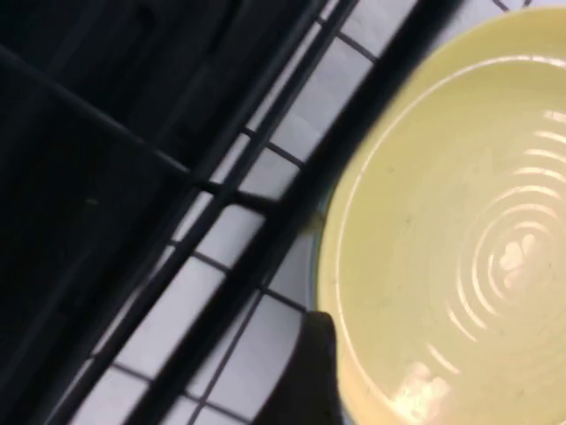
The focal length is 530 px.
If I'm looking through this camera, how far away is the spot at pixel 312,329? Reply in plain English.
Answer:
In this image, the depth of the spot at pixel 312,329 is roughly 4.1 inches.
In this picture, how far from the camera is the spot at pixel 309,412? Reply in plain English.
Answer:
In this image, the depth of the spot at pixel 309,412 is roughly 3.1 inches.
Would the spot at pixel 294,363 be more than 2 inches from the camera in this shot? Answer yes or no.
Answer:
Yes
